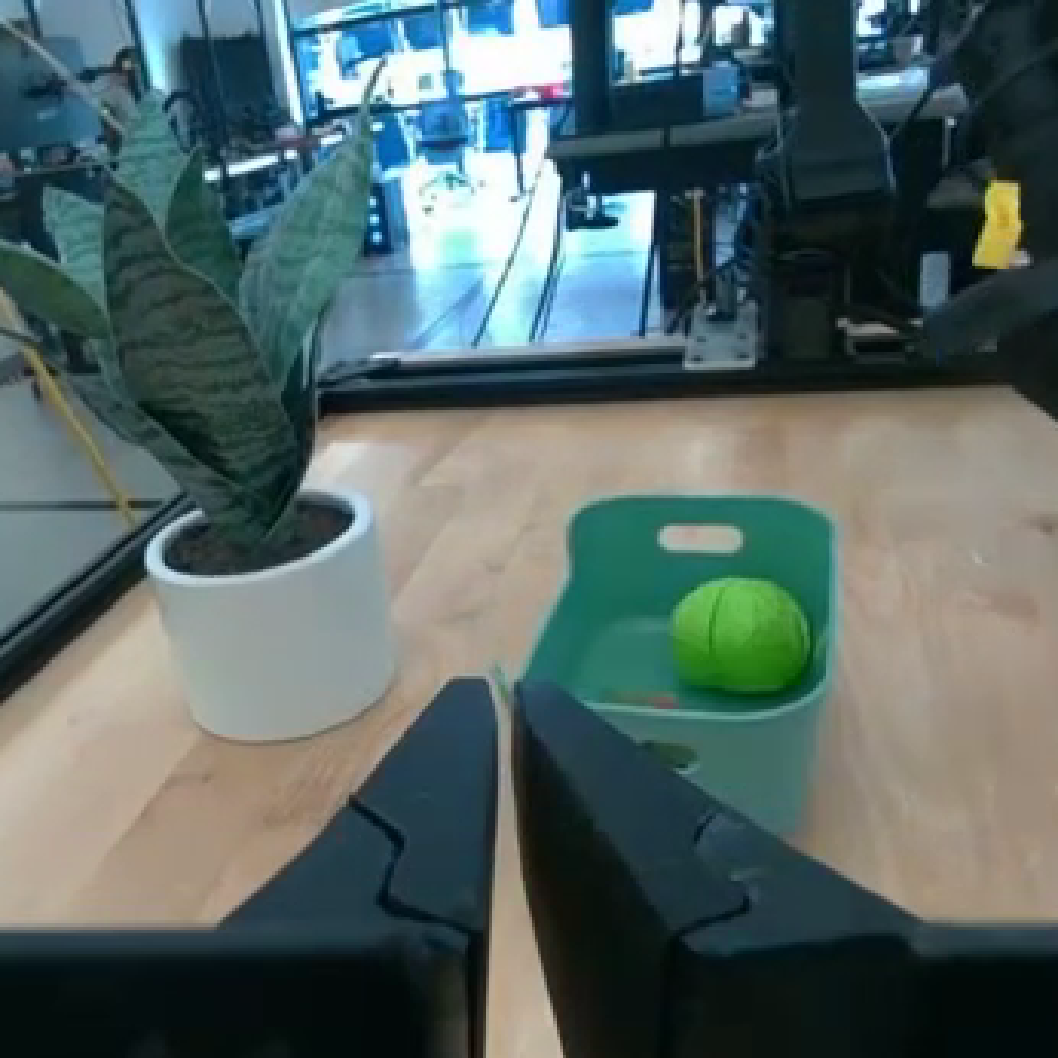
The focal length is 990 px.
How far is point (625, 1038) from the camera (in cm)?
7.0
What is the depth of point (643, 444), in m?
0.640
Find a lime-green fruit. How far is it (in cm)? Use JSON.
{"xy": [744, 631], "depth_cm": 36.0}
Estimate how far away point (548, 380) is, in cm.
74.0
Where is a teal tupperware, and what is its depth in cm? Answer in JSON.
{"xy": [622, 616], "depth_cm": 42.4}
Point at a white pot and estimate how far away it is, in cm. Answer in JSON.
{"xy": [279, 616], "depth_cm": 37.5}
